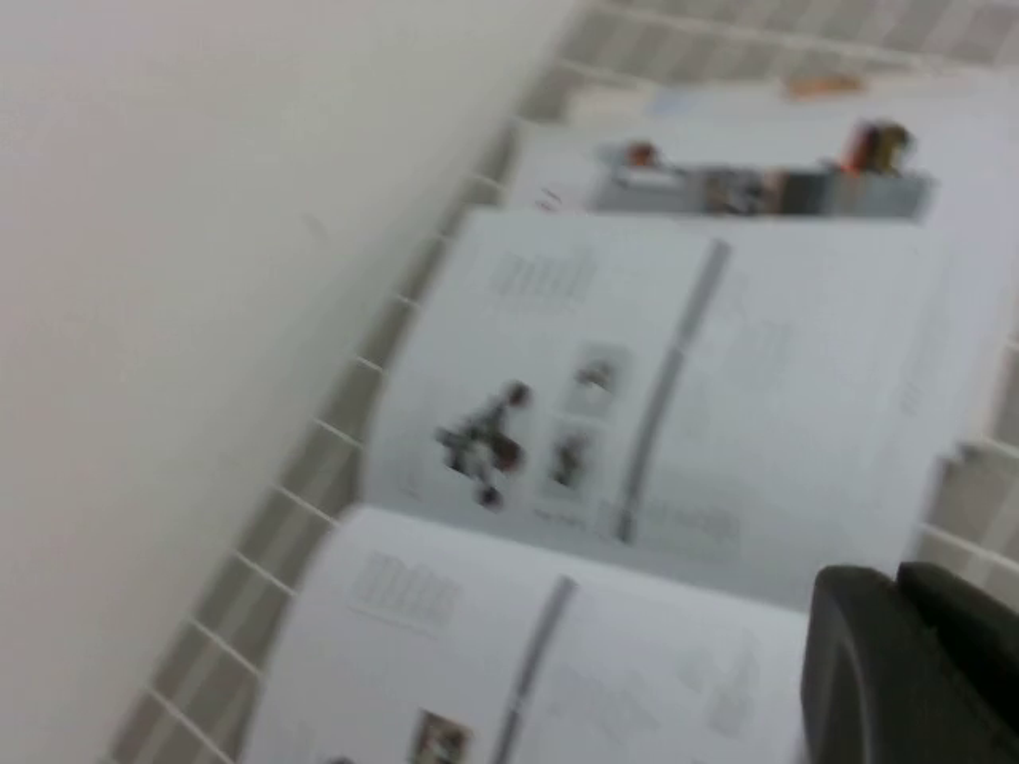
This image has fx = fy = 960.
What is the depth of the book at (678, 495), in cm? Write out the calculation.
Actual span ≈ 32.4 cm
Edge pixels: (364, 486), (924, 503)
Span in the image = sqrt((924 - 364)^2 + (503 - 486)^2) = 560 px
Distance = focal length * actual span / span in the image = 960 * 32.4 / 560 = 55.5 cm
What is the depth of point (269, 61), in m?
0.498
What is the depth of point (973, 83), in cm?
54.6
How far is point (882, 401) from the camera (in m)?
0.478
